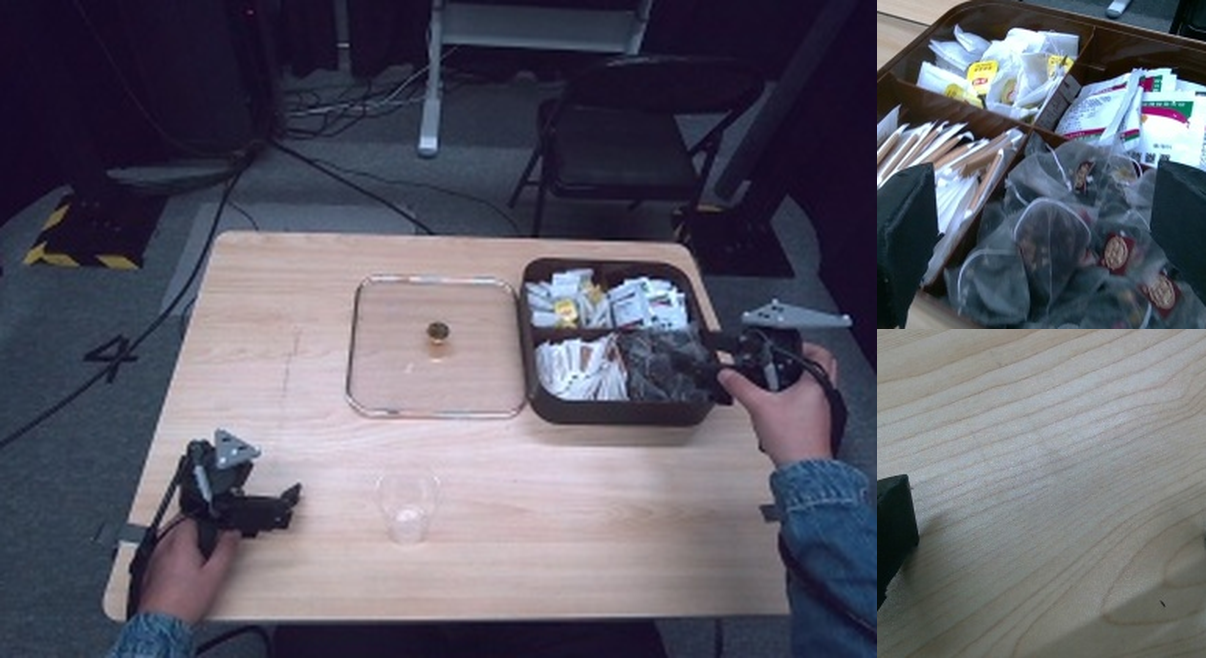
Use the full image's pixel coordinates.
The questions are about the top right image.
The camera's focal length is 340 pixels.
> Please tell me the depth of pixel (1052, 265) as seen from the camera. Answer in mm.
The camera is 174 mm from pixel (1052, 265).
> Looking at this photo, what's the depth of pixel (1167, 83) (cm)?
Close to 26.6 cm.
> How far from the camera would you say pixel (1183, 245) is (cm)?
About 8.9 cm.
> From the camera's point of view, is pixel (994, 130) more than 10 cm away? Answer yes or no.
yes
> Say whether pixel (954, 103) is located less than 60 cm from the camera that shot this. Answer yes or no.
yes
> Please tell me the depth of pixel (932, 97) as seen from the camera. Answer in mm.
It's 250 mm away.
